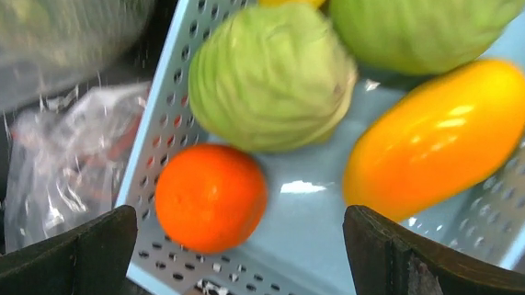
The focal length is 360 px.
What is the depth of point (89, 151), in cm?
26.5
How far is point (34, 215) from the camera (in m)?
0.29
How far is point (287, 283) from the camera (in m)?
0.28
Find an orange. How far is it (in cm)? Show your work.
Position in the image: (211, 192)
Edges: (160, 175), (259, 220)
Size in pixels = √((259 − 160)² + (220 − 175)²) = 109 px
Real size ≈ 7.4 cm
Depth = focal length × real size ÷ size in pixels = 360 × 7.4 ÷ 109 = 24.4 cm
